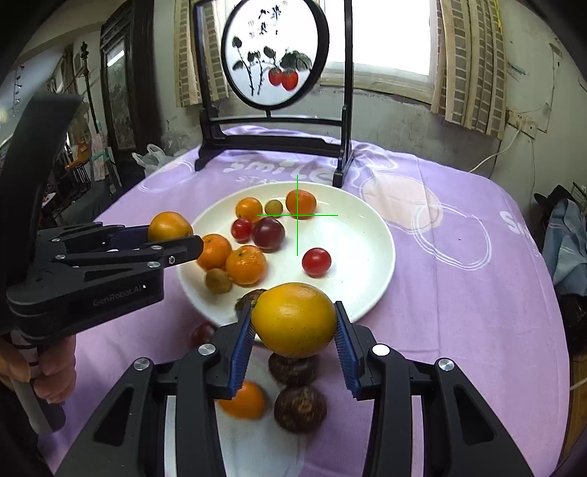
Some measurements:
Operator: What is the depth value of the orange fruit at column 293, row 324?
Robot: 93 millimeters
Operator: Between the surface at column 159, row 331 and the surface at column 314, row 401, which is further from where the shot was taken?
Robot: the surface at column 159, row 331
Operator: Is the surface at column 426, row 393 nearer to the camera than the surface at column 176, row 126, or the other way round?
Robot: the surface at column 426, row 393
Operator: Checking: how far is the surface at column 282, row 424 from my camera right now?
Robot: 133 millimeters
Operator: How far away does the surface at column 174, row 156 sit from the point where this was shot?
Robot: 1172 millimeters
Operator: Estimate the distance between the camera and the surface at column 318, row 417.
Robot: 137 millimeters
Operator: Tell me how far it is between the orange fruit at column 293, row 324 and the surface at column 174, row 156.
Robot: 1444 millimeters
